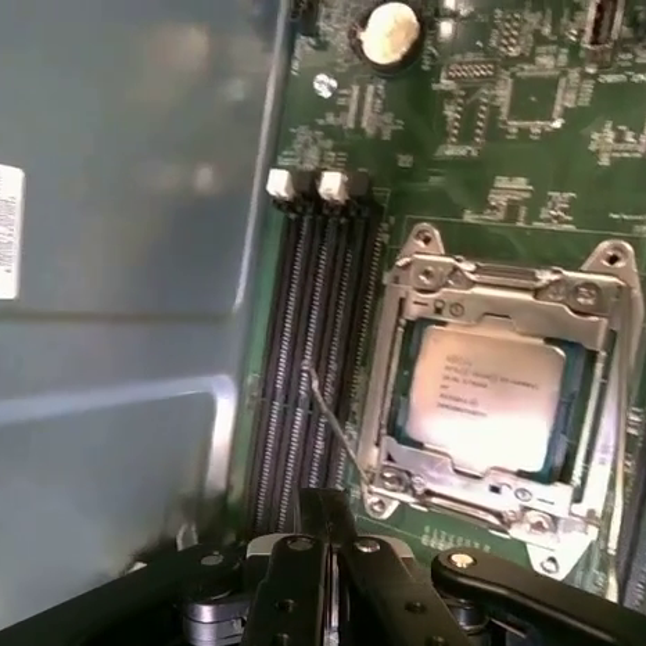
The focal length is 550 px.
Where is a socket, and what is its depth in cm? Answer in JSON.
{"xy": [502, 390], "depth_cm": 16.5}
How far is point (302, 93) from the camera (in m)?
0.204
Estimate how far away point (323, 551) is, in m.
0.112
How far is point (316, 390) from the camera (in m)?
0.203
